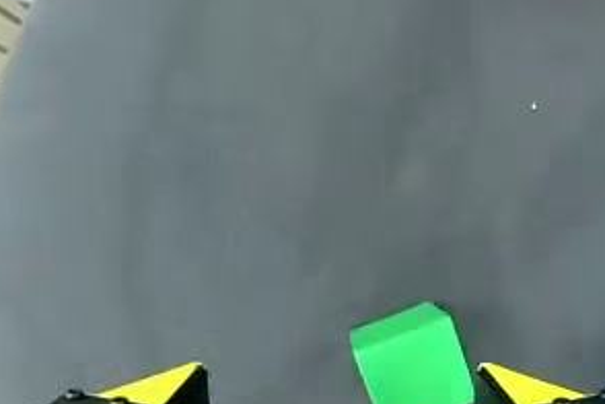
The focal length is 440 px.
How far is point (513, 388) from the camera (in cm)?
9.1
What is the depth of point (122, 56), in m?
0.14
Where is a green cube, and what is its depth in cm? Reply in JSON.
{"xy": [410, 359], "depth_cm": 11.9}
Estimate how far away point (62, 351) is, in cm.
14.1
